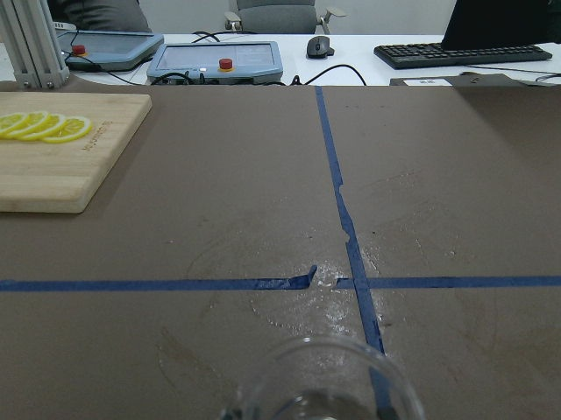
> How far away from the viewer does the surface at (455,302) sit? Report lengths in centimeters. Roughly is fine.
about 29 centimeters
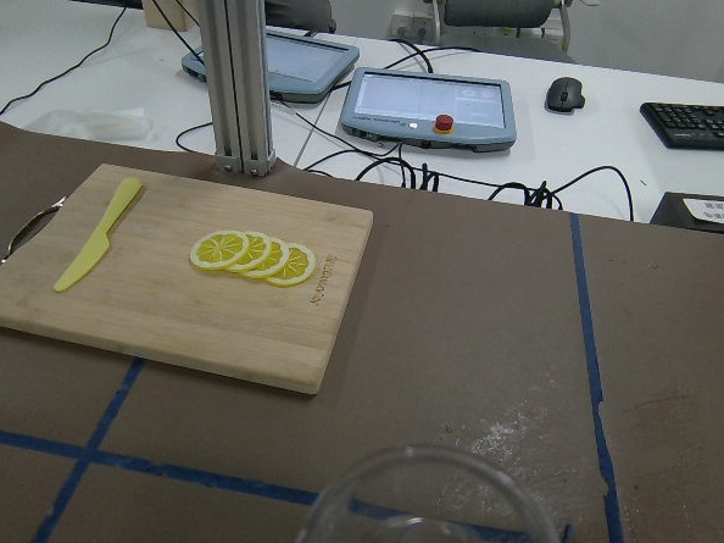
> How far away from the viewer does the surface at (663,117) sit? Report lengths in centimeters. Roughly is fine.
about 104 centimeters
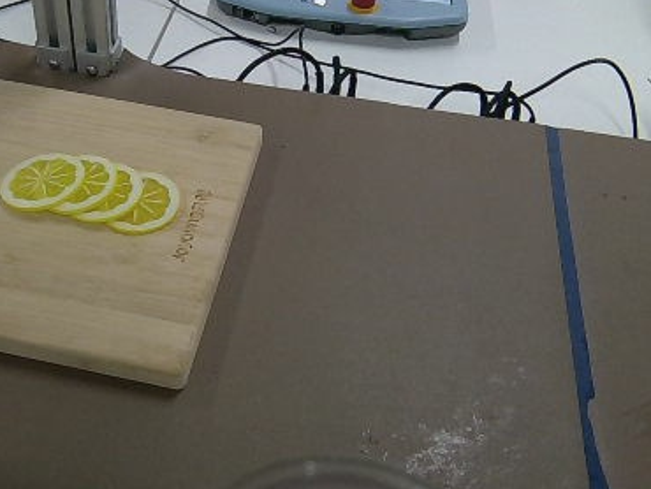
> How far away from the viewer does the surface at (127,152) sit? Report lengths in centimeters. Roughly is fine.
about 59 centimeters
